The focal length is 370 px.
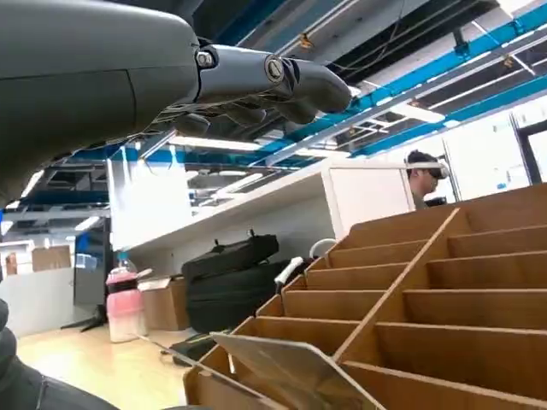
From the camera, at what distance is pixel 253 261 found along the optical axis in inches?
28.86

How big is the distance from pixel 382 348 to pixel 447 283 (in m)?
0.05

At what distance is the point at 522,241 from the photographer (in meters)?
0.17

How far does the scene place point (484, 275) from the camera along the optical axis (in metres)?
0.17

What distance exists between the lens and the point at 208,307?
2.305 feet

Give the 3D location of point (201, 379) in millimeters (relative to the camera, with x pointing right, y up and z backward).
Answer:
(-40, -97, -200)

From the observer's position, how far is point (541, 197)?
0.625 ft

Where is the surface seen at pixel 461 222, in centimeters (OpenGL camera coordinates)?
(10.5, -1.0, -21.2)

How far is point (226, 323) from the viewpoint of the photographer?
680mm

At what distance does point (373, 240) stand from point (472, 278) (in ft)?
0.33

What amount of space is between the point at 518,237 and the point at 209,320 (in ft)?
2.02

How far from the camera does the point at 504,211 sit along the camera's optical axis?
0.20m

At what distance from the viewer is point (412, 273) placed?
0.580 ft

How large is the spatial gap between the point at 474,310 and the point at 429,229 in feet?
0.31
